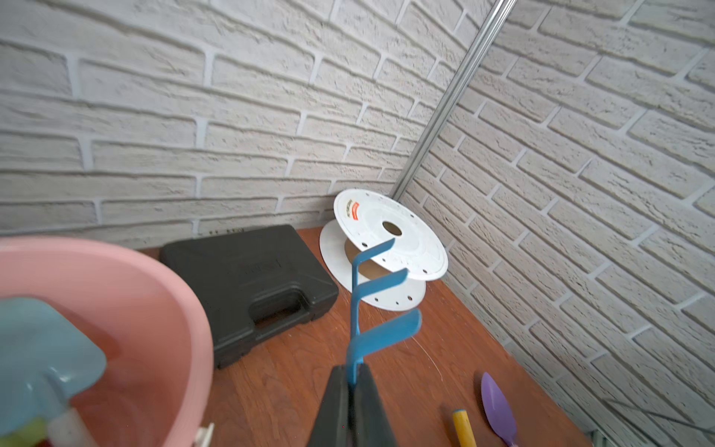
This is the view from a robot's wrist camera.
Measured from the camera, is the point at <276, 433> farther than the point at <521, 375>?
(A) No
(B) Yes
(A)
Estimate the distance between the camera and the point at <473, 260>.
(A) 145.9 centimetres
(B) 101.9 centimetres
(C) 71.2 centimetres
(C)
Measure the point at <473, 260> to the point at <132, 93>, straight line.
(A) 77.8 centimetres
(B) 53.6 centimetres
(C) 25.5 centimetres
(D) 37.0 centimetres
(A)
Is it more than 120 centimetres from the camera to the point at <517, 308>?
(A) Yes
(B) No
(B)
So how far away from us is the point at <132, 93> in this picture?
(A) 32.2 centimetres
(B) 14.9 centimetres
(A)
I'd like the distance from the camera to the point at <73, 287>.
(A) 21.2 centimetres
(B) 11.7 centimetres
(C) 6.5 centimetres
(A)
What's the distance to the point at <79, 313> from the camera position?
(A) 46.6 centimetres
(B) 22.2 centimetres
(B)
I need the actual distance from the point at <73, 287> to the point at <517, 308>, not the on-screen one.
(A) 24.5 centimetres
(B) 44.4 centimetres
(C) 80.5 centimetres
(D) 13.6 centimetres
(C)
